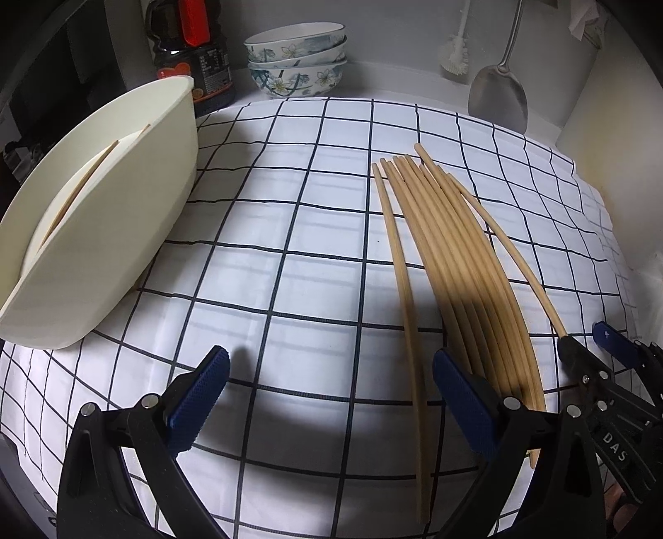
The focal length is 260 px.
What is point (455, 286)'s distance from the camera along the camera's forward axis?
138 millimetres

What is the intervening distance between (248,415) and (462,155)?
0.270 m

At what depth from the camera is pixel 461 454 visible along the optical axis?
94 millimetres

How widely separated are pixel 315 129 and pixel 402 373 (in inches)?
8.45

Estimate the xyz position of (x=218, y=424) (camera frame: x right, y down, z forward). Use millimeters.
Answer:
(-55, 72, 101)

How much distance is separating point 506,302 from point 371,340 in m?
0.091

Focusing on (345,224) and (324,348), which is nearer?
(324,348)

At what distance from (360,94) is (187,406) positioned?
0.371 m

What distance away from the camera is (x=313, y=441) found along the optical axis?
0.100m

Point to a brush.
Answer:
[456,50]

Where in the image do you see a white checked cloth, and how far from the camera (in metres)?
(290, 232), 0.156 metres

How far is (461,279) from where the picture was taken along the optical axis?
139mm

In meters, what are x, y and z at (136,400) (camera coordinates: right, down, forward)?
(-0.110, 0.069, 0.099)

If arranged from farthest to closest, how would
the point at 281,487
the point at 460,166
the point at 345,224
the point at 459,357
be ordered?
1. the point at 460,166
2. the point at 345,224
3. the point at 459,357
4. the point at 281,487

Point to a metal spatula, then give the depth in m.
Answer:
(497, 91), 0.194 m

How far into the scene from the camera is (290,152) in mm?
198

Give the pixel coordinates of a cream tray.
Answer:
[104, 216]

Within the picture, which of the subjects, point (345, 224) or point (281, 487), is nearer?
point (281, 487)

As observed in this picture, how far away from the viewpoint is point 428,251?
5.84 inches

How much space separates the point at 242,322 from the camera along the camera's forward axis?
128 mm

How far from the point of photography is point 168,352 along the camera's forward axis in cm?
11.6

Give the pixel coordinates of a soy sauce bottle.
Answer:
(195, 54)
